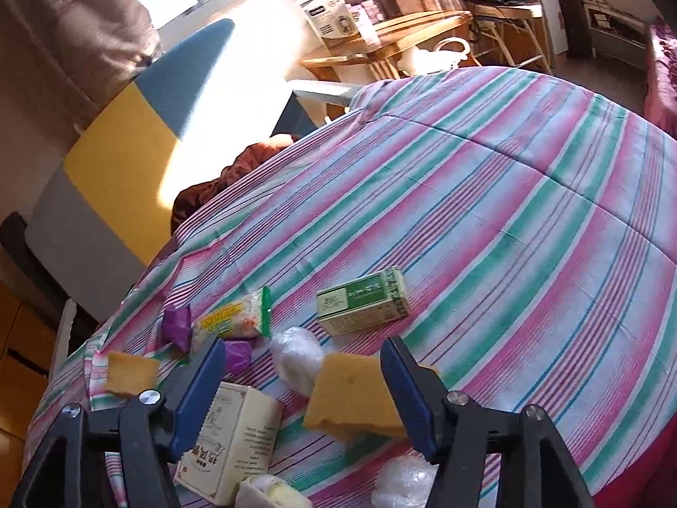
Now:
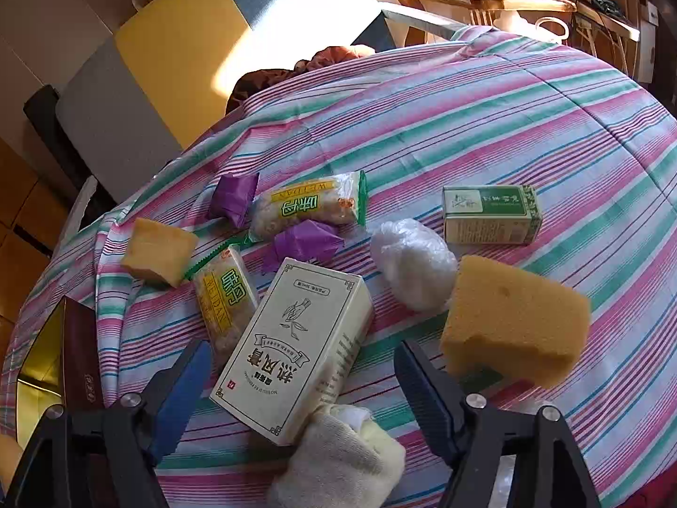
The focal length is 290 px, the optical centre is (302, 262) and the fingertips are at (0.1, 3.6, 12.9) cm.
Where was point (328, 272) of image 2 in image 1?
[230, 386]
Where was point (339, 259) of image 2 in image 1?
[256, 366]
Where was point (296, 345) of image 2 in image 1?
[216, 439]
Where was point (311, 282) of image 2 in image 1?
[220, 395]
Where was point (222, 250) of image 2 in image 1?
[175, 371]
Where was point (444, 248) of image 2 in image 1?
[313, 350]
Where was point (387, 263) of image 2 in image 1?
[278, 367]
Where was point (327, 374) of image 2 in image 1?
[242, 456]
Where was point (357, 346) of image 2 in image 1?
[272, 431]
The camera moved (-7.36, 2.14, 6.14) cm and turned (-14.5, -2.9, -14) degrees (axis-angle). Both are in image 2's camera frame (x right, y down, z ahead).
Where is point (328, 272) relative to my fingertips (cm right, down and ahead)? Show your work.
Same point in image 1: (230, 386)
Lens distortion: too large to triangulate
Estimated depth ≈ 16.0 cm
Right of the camera = (x - centre x) * depth / focal length = (328 - 302) * 16.0 / 290 = 1.4 cm
Down from the camera = (y - centre y) * depth / focal length = (272 - 262) * 16.0 / 290 = 0.6 cm
From the fingertips = (right, down, depth) - fingertips = (1.4, 0.6, 16.0) - (0.1, 3.6, 12.9) = (1.3, -3.0, 3.1) cm
Is that point where the fingertips would close? no
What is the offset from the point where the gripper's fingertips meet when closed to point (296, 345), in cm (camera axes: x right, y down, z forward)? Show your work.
Same point in image 1: (216, 439)
Lens distortion: too large to triangulate
Estimated depth ≈ 14.4 cm
Right of the camera = (x - centre x) * depth / focal length = (296 - 302) * 14.4 / 290 = -0.3 cm
Down from the camera = (y - centre y) * depth / focal length = (345 - 262) * 14.4 / 290 = 4.1 cm
From the fingertips = (right, down, depth) - fingertips = (-0.3, 4.1, 14.4) - (0.1, 3.6, 12.9) = (-0.4, 0.5, 1.5) cm
Is that point where the fingertips would close? maybe
